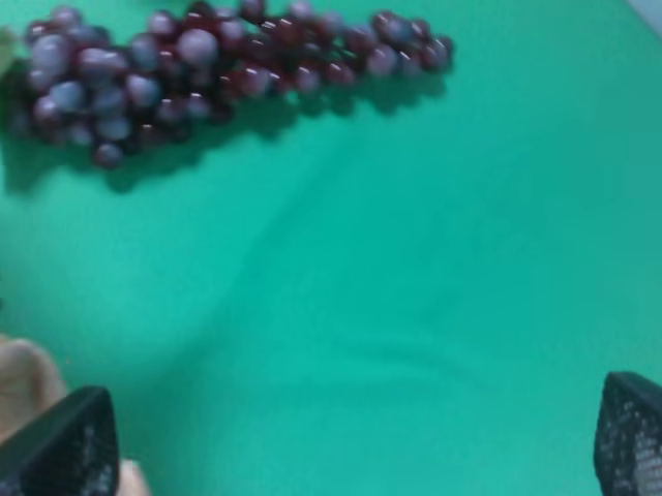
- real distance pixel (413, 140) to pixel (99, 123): 19.6 cm.
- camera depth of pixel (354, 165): 41.0 cm.
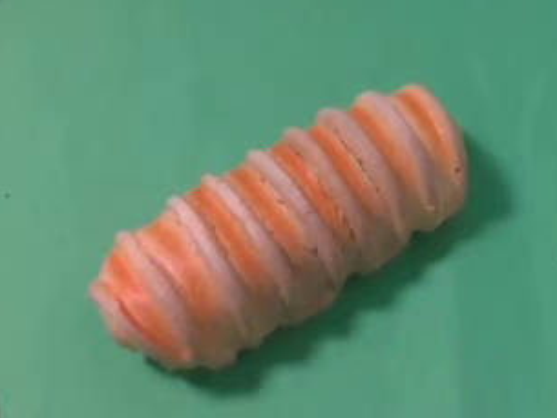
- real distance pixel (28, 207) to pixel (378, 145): 15.1 cm.
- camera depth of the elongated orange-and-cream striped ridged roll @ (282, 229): 37.9 cm.
